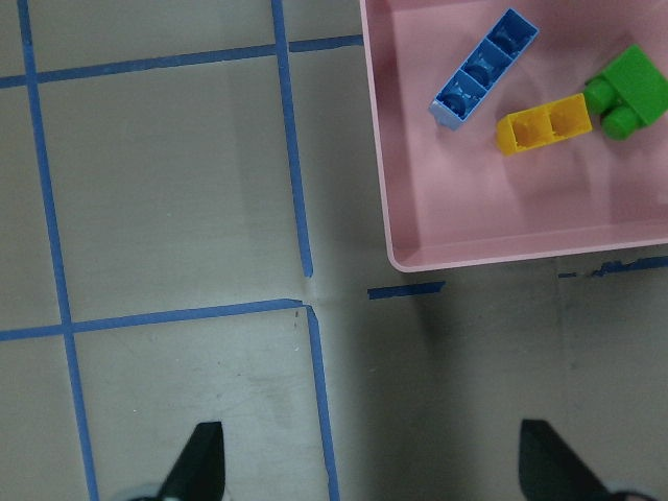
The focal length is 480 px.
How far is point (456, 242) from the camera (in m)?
0.46
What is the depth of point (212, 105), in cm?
46.0
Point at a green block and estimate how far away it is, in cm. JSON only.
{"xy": [627, 93], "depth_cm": 41.8}
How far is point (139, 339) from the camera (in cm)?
47.5
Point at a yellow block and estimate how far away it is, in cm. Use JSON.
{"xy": [557, 120], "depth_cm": 41.8}
